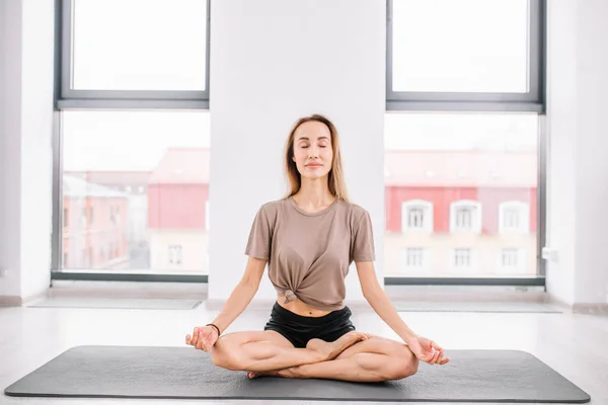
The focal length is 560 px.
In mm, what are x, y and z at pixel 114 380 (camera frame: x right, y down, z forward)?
(-653, 611, 1918)

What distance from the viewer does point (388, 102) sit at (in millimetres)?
3713

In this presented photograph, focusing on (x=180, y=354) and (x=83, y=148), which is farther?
(x=83, y=148)

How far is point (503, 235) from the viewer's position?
381 cm

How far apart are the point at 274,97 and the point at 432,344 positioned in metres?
2.09

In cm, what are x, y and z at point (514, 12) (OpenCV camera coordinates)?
(143, -129, 378)

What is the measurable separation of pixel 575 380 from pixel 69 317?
2.52 meters

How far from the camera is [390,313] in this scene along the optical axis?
1937mm

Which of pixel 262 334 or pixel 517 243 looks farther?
pixel 517 243

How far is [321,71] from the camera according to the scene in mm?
3436

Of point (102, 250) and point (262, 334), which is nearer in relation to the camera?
point (262, 334)

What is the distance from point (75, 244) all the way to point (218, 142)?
1314 millimetres

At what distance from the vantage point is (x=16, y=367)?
2119mm

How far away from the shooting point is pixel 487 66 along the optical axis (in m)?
3.79

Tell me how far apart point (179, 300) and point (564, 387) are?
2.47 m

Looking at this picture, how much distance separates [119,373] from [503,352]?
155 centimetres

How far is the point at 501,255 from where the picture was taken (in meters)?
3.80

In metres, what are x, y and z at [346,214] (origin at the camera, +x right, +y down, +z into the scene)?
(0.15, 0.04, 2.05)

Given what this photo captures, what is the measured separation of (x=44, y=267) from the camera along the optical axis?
12.1 feet

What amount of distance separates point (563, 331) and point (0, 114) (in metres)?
3.45

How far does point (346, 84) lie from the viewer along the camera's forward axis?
11.3ft
